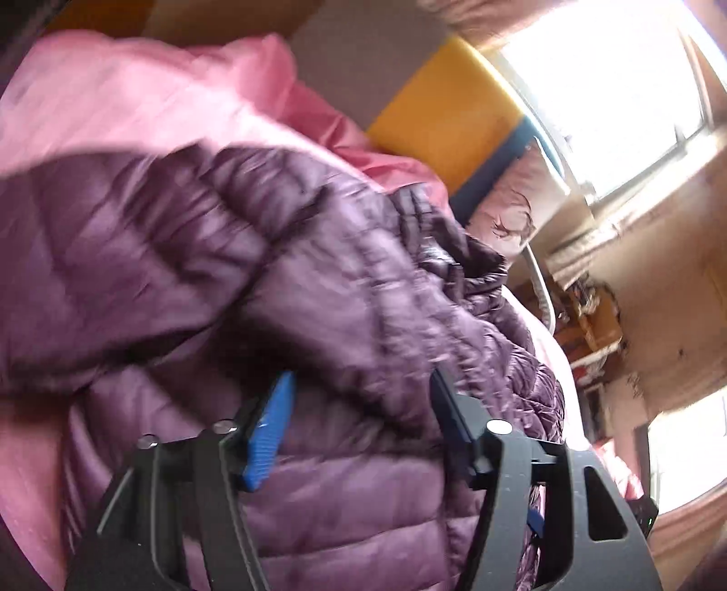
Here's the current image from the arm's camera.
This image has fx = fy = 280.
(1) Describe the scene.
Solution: A purple quilted jacket is spread out over pink bedding, with black gripper fingers in front of it. Behind it are a panel with grey, yellow and blue sections and a light cushion with a printed design. Bright windows and a cluttered piece of furniture are visible on the right side of the tilted view.
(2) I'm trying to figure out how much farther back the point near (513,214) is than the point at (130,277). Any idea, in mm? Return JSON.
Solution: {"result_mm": 747}
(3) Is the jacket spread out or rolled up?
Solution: The jacket is spread out, with some creases and folds.
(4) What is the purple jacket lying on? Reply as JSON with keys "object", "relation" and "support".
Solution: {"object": "purple jacket", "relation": "on", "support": "pink bedding"}
